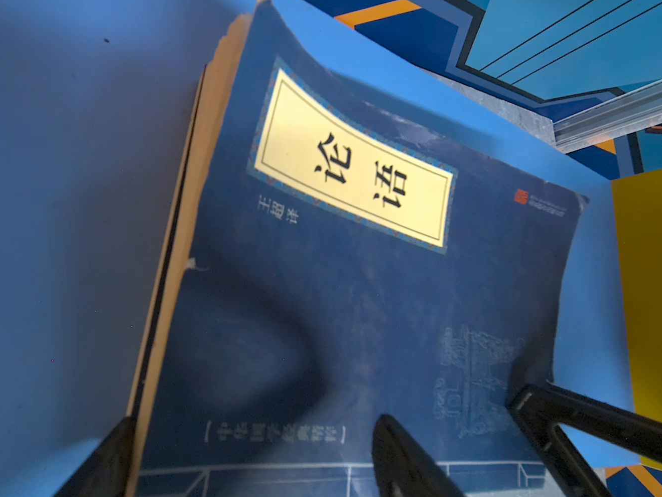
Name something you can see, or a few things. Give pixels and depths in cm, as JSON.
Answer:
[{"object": "navy book", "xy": [363, 312], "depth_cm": 13.2}]

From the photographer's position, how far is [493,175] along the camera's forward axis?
0.179m

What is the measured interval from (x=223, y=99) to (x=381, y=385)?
0.109 metres

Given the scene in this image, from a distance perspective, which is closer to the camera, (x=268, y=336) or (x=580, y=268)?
(x=268, y=336)

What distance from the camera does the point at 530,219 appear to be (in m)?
0.192

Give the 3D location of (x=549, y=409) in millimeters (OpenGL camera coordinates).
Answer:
(92, -65, -172)

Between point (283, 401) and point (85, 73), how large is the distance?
4.84 inches

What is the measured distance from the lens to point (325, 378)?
0.118m

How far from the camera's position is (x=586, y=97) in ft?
2.017

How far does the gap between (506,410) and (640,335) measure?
19.7cm

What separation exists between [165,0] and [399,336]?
0.154 metres

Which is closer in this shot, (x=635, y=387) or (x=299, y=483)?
(x=299, y=483)

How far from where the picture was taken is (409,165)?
15.0 centimetres

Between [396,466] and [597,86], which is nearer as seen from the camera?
[396,466]

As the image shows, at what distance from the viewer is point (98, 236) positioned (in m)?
0.098

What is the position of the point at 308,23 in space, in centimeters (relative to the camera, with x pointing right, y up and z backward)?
(-1.2, 10.3, -16.4)

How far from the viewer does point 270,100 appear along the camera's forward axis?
104 millimetres

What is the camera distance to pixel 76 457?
0.088m
